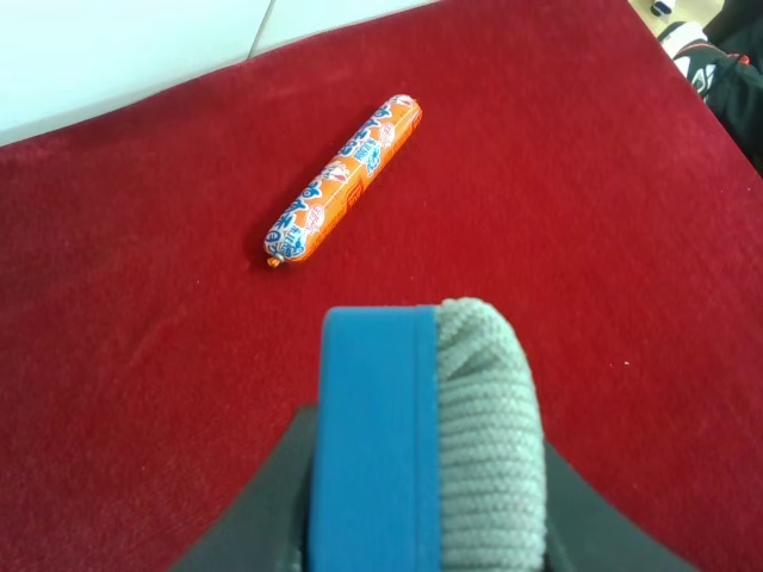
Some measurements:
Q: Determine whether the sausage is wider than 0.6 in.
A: yes
